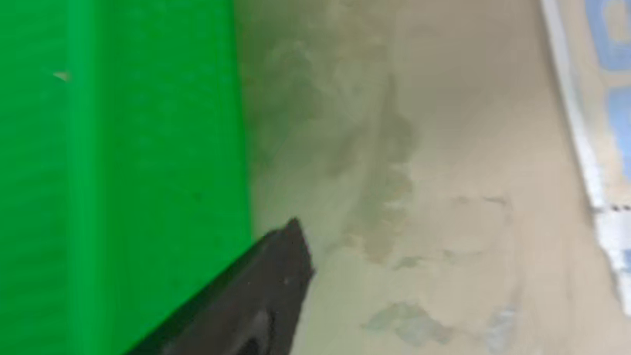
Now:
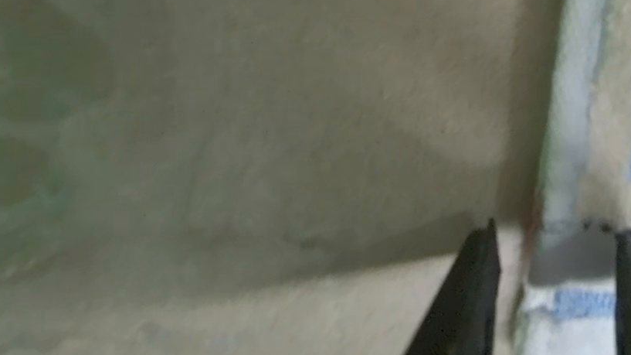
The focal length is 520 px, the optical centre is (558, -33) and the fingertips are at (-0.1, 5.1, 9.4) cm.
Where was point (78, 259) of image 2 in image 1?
[420, 220]
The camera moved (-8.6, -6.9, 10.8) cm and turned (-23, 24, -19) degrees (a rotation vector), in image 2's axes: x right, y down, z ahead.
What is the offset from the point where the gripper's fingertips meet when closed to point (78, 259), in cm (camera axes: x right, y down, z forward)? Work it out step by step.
Same point in image 1: (420, 220)
Lens distortion: small
With the camera's turn undone = (420, 220) rotated by (23, -24, 19) degrees = (113, -79)
Parallax in y = -79 - 259 = -338 px
Pixels from centre = -79 - (-33) = -46 px
Depth = (focal length × move down - pixels from centre × move ahead) / parallax = (520 × (-6.9) - (-46) × 10.8) / (-338) = (-3588 - (-496.8)) / (-338) = -3091.2 / (-338) = 9.1 cm
Right of the camera ≈ -8.4 cm
Down from the camera ≈ 4.8 cm
From the fingertips = (right, down, depth) - fingertips = (-8.4, 4.8, 9.1) - (-0.1, 5.1, 9.4) = (-8.3, -0.3, -0.3) cm
Between the fingers? no
